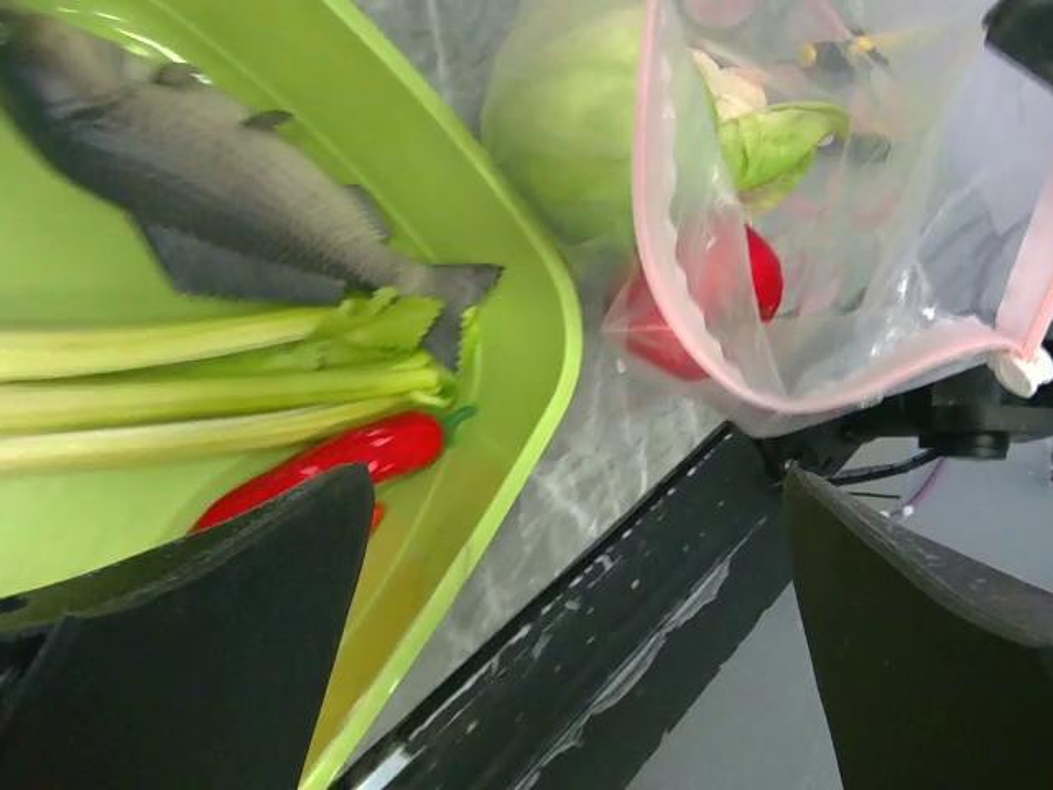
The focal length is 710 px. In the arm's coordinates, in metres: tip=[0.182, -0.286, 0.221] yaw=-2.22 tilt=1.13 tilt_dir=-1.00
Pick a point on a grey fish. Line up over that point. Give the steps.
Grey fish: pixel (265, 234)
Spot straight below the gripper: (313, 484)
Error right in the picture ≈ -0.035 m
Error up in the picture ≈ 0.095 m
Picture right, in the arm's axes = (cos(yaw), sin(yaw)) = (cos(-2.22), sin(-2.22)) = (-0.605, -0.797)
Picture up, in the arm's axes = (-sin(yaw), cos(yaw)) = (0.797, -0.605)
Move = error right · picture right + error up · picture up = -0.035 · (-0.605, -0.797) + 0.095 · (0.797, -0.605) = (0.097, -0.030) m
Target = tip + move = (0.182, -0.286) + (0.097, -0.030) = (0.279, -0.316) m
Distance to move = √(0.097² + (-0.030)²) = 0.102 m
Lined up before the move (within 0.02 m)? 0.102 ≥ 0.02, so no
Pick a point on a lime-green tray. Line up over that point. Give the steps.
Lime-green tray: pixel (28, 255)
Spot straight below the gripper: (313, 484)
Error right in the picture ≈ -0.108 m
Error up in the picture ≈ 0.083 m
Picture right, in the arm's axes = (cos(yaw), sin(yaw)) = (cos(-2.22), sin(-2.22)) = (-0.605, -0.797)
Picture up, in the arm's axes = (-sin(yaw), cos(yaw)) = (0.797, -0.605)
Move = error right · picture right + error up · picture up = -0.108 · (-0.605, -0.797) + 0.083 · (0.797, -0.605) = (0.131, 0.036) m
Target = tip + move = (0.182, -0.286) + (0.131, 0.036) = (0.313, -0.250) m
Distance to move = √(0.131² + 0.036²) = 0.136 m
Lined up before the move (within 0.02 m)? 0.136 ≥ 0.02, so no
